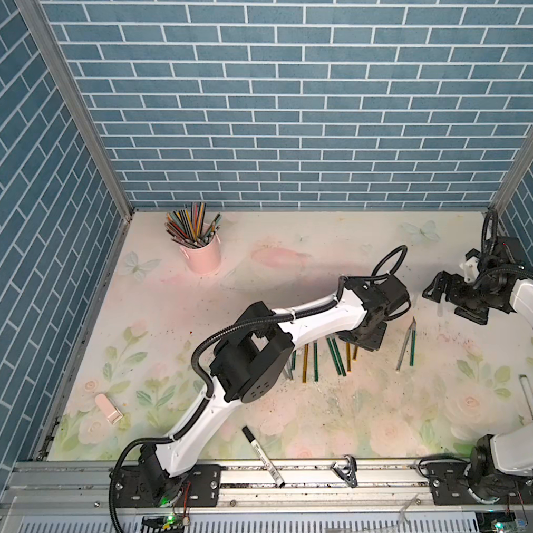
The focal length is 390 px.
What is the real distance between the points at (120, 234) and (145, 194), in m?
0.15
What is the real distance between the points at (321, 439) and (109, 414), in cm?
44.6
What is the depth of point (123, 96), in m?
0.97
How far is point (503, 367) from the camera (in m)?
0.91
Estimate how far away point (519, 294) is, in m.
0.61
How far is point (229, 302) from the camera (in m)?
1.03
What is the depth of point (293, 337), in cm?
56.4
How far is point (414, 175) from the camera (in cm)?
116.9
